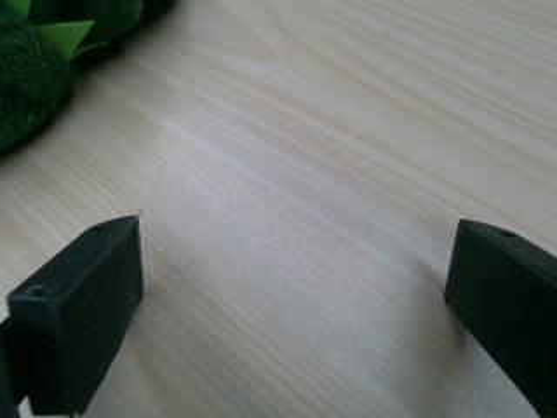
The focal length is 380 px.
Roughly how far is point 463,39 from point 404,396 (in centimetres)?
13.9

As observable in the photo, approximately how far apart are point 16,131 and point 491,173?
0.507 feet

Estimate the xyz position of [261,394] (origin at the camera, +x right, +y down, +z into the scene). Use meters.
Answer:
(-0.004, 0.045, 0.091)

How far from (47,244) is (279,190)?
71 mm

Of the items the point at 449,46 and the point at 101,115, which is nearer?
the point at 101,115

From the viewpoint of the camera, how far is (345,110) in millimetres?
137

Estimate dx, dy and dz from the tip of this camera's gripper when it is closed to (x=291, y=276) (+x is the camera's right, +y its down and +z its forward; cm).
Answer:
(0.1, 1.2, -0.7)

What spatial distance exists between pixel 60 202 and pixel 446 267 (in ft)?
0.383

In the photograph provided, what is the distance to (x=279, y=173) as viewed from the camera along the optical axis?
12.2 cm

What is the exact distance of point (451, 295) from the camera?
0.100 m

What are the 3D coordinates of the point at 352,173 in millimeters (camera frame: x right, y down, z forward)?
(24, -12, 124)

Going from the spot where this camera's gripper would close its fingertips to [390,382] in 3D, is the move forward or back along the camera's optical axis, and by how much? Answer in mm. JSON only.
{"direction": "back", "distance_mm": 19}

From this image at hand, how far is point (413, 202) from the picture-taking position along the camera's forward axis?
0.119m

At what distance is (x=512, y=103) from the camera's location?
0.463ft

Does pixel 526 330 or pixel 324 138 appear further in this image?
pixel 324 138

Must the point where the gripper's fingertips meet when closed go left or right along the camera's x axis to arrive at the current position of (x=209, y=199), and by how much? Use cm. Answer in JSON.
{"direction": "left", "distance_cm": 2.4}

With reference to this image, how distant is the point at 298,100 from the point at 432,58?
5.8 centimetres

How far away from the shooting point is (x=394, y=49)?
6.03 inches

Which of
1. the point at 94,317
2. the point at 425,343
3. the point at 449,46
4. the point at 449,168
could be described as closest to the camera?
the point at 94,317

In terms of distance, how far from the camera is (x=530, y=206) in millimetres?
120

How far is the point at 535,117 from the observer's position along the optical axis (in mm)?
138

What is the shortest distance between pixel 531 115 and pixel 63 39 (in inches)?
6.46

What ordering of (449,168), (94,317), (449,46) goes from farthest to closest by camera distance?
(449,46)
(449,168)
(94,317)

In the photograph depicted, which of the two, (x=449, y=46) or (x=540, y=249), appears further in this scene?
(x=449, y=46)

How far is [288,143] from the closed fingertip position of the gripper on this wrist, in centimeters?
3.3

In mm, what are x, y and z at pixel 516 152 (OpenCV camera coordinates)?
(79, -19, 130)

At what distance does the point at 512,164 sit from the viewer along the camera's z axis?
128 millimetres
